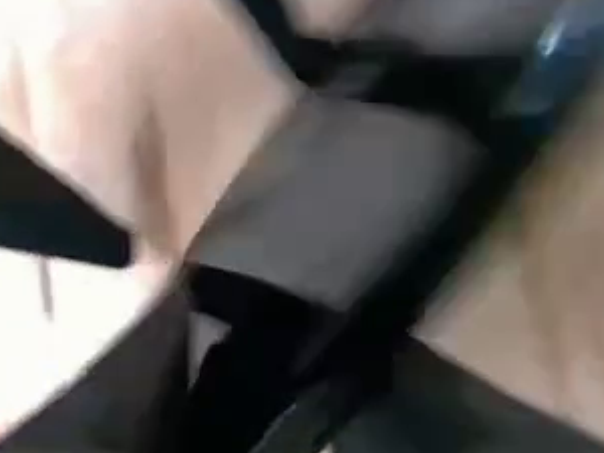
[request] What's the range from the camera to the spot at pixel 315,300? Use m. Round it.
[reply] Depth: 0.09 metres.
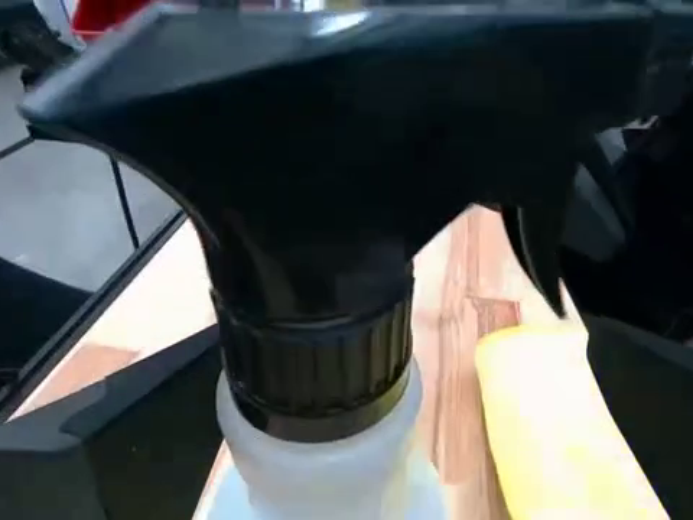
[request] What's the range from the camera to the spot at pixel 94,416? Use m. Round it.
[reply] Depth: 0.06 metres.
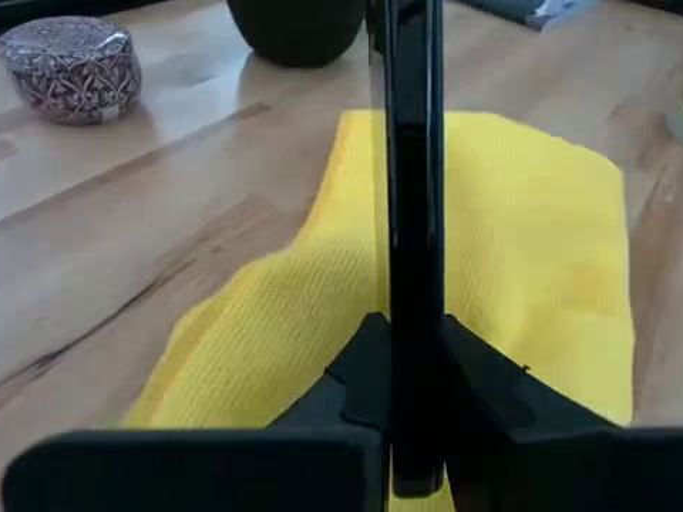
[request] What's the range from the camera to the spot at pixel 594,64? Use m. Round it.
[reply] Depth: 0.39 metres.
